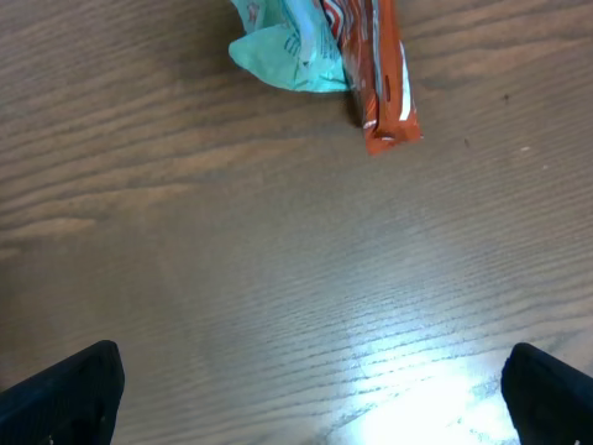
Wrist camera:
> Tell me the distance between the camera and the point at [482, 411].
26.9 cm
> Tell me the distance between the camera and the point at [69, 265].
28.6 cm
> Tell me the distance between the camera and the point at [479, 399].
26.9 cm
